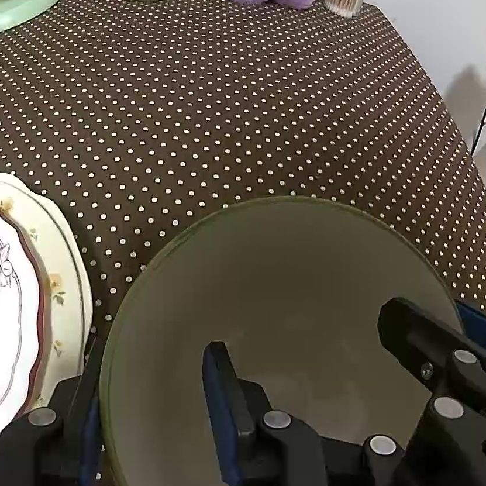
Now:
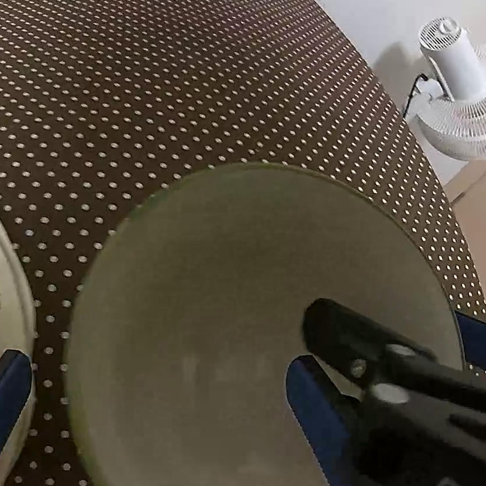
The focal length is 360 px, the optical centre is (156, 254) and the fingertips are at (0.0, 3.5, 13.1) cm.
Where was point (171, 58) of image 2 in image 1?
[242, 79]
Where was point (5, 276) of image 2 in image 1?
[71, 277]
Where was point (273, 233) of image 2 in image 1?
[316, 261]
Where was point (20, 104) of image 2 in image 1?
[98, 118]
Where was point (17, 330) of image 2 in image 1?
[76, 325]
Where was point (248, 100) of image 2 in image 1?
[313, 126]
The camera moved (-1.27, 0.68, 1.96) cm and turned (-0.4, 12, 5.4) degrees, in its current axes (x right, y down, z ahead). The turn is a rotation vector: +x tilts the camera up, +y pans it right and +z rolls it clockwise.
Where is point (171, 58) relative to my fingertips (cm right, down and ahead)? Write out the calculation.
Same point in image 1: (242, 79)
Lens distortion: too large to triangulate
Depth ~ 28.8 cm
Right of the camera ~ 1.3 cm
Down from the camera ~ -17.6 cm
From the fingertips = (right, down, depth) - fingertips = (1.3, -17.6, 28.8) - (0.0, 3.5, 13.1) = (1.3, -21.1, 15.7) cm
Is that point where the fingertips would close? no
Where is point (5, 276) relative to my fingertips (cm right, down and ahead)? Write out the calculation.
Same point in image 1: (71, 277)
Lens distortion: too large to triangulate
Depth ~ 14.4 cm
Right of the camera ~ -6.5 cm
Down from the camera ~ 0.9 cm
From the fingertips = (right, down, depth) - fingertips = (-6.5, 0.9, 14.4) - (0.0, 3.5, 13.1) = (-6.5, -2.6, 1.3) cm
Is that point where the fingertips would close? no
